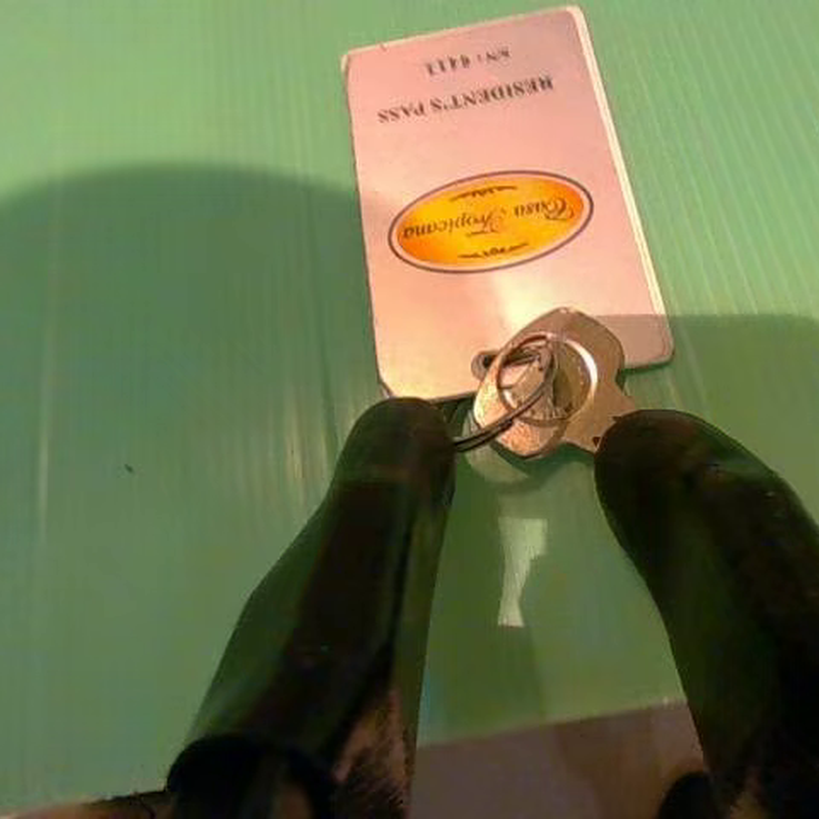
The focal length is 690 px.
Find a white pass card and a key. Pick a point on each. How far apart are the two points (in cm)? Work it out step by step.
White pass card: at (495, 212), depth: about 12.4 cm
Key: at (543, 394), depth: about 10.7 cm
Gap across the image: about 3.4 cm
Depth gap = 12.4 - 10.7 = 1.7 cm
Total distance = sqrt(gap across the image^2 + depth gap^2) = sqrt(3.4^2 + 1.7^2) = 3.8 cm
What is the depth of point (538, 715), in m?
0.097
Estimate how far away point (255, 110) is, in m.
0.145
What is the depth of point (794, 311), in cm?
11.8
